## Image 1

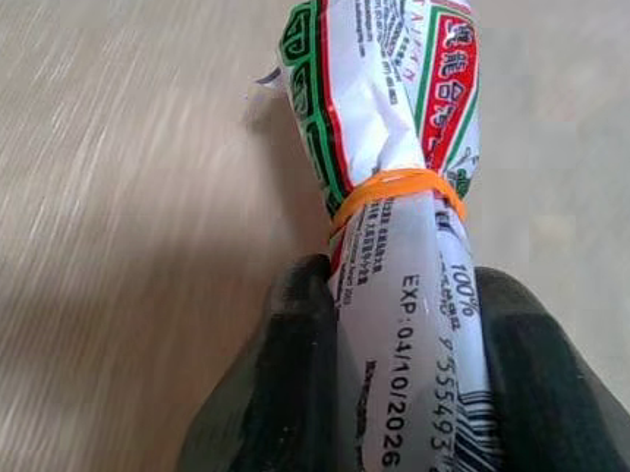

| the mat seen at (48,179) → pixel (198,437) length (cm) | 11.8 |
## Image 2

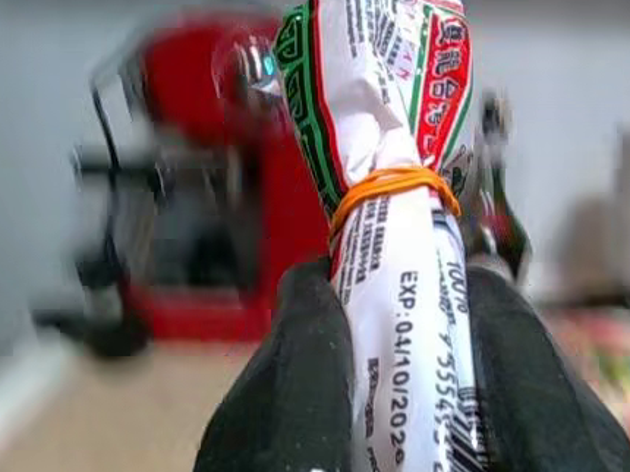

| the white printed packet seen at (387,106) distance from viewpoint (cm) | 10.4 |
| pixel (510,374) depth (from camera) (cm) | 6.2 |
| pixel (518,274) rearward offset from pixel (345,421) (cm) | 59.5 |
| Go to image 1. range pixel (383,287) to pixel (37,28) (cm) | 17.7 |
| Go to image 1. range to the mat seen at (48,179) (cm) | 16.1 |
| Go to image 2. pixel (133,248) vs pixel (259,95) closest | pixel (259,95) |
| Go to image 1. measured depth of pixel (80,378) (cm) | 12.8 |
